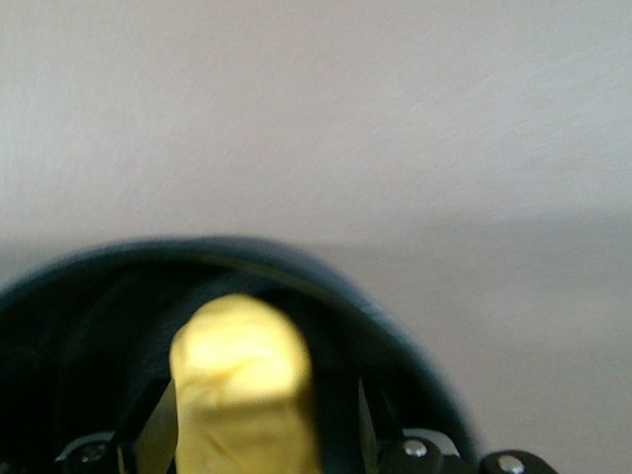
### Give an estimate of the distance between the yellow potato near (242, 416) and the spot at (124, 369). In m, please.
0.084 metres.

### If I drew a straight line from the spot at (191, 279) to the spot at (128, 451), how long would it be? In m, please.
0.102 metres.

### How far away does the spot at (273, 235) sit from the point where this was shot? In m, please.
0.216 metres.

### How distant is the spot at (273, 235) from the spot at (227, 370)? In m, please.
0.068 metres.

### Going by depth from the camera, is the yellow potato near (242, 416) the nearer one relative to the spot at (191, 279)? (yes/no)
Yes.

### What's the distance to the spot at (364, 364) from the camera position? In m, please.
0.219 metres.

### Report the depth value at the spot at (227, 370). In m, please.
0.166 metres.

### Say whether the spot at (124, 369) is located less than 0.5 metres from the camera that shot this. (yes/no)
Yes.

